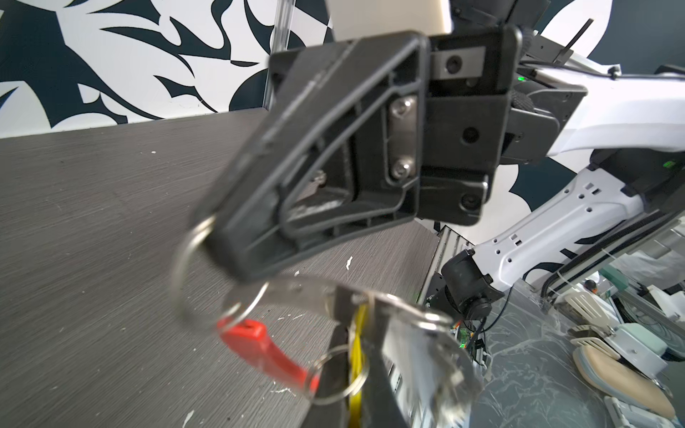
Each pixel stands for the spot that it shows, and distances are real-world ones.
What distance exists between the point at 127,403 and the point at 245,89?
2.517 ft

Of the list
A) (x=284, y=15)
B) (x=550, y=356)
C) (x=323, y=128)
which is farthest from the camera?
(x=284, y=15)

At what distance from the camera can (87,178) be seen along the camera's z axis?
40.2 cm

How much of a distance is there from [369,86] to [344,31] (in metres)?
0.059

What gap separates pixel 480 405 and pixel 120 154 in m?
0.762

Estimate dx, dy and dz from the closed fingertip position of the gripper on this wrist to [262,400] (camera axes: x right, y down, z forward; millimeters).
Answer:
(-106, 169, 193)

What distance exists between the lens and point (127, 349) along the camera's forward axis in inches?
10.78

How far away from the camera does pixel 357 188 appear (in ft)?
0.324

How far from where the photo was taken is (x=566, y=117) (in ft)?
0.599

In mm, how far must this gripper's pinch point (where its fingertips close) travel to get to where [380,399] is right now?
36

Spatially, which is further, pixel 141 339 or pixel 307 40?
pixel 307 40

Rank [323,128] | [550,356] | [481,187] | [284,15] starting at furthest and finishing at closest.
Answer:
[284,15], [550,356], [481,187], [323,128]

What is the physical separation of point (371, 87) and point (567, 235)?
389 millimetres

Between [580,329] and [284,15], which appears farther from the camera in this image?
[284,15]

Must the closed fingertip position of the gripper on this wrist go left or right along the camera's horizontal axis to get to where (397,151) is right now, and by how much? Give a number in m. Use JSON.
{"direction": "right", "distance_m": 0.019}

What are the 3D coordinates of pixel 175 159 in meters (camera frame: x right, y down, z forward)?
(-0.375, -0.090, 0.508)

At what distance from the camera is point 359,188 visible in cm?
9.8

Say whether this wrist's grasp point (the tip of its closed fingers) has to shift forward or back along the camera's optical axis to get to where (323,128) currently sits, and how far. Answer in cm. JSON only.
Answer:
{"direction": "back", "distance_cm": 3.5}

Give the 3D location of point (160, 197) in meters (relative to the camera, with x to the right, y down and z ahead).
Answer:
(-0.344, -0.012, 0.429)

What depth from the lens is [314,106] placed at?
0.205 feet

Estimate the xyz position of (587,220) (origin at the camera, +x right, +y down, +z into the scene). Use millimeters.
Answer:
(304, 20, 308)

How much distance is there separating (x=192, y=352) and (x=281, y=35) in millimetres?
813

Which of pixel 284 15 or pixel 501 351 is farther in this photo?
pixel 284 15

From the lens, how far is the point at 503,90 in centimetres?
8.5

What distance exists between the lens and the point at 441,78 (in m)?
0.093

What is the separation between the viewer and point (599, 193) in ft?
0.991

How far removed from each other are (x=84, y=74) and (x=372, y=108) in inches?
26.86
